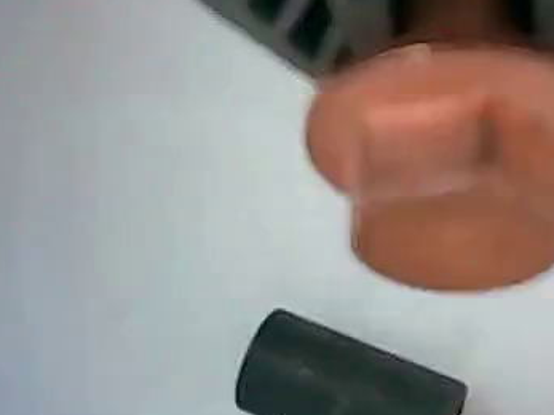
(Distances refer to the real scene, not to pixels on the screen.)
point (235, 96) to point (125, 363) straight line: 0.098 metres
measured depth of point (7, 249): 0.233 metres
depth at point (125, 363): 0.241 metres
depth to point (522, 323): 0.270 metres
point (490, 395) range from camera: 0.267 metres
dist point (502, 359) to point (490, 395): 0.014 metres
